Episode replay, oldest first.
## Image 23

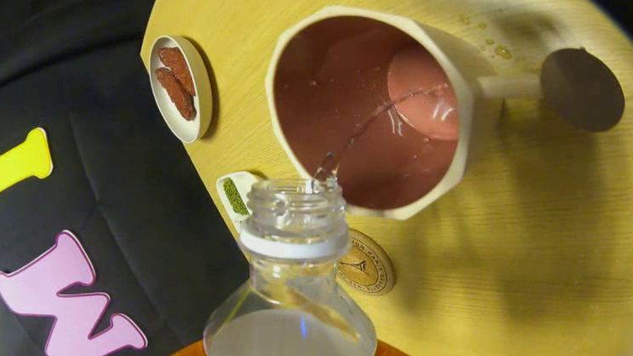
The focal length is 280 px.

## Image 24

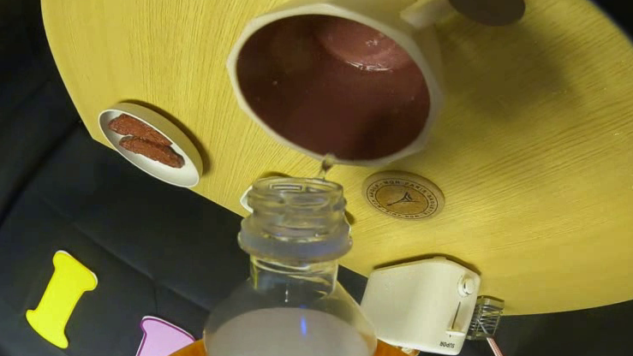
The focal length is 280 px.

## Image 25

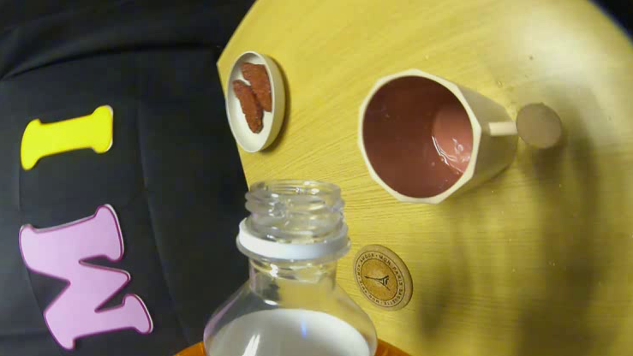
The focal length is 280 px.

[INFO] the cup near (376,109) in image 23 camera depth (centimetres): 16
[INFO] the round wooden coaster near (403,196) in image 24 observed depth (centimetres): 29
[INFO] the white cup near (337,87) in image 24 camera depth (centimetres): 15
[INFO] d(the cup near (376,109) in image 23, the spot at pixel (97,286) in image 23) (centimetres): 65
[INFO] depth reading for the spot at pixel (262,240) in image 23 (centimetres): 8
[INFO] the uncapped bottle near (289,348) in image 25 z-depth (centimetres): 7
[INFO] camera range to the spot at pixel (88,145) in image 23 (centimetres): 51
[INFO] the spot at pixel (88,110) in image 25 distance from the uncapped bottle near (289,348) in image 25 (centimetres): 87
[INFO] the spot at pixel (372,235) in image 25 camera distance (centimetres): 33
